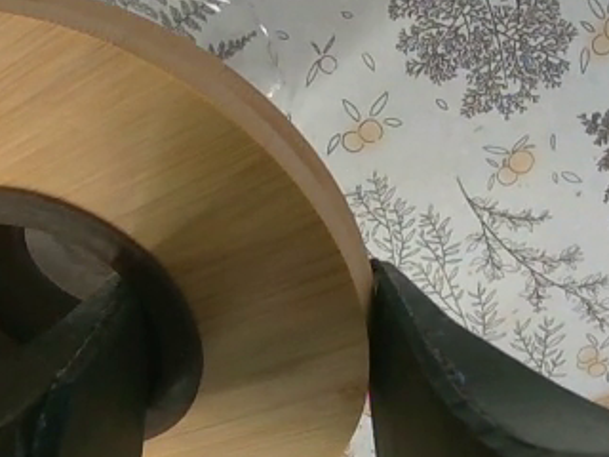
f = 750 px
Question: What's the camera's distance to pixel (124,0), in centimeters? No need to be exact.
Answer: 26cm.

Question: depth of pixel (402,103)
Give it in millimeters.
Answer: Somewhere near 283mm.

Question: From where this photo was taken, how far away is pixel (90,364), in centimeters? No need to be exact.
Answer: That's 9cm.

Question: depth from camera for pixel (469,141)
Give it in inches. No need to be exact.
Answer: Depth: 11in.

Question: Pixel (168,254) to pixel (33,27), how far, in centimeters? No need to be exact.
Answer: About 4cm.

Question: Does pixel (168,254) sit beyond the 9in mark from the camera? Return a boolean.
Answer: False

